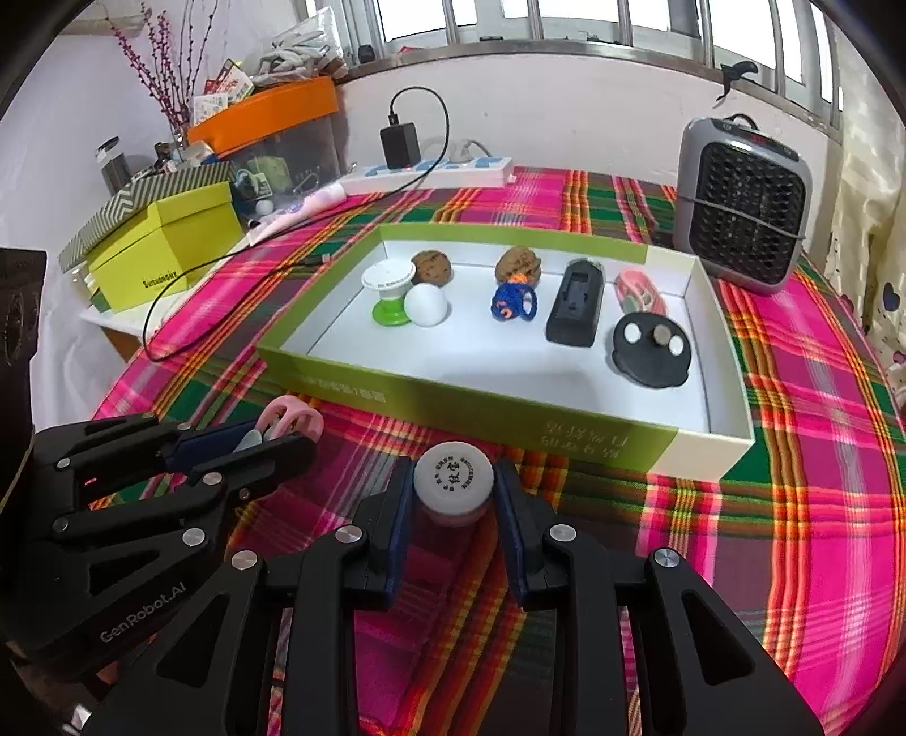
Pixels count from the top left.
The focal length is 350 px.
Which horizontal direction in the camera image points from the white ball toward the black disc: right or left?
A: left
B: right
B
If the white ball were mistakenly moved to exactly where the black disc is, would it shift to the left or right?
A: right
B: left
A
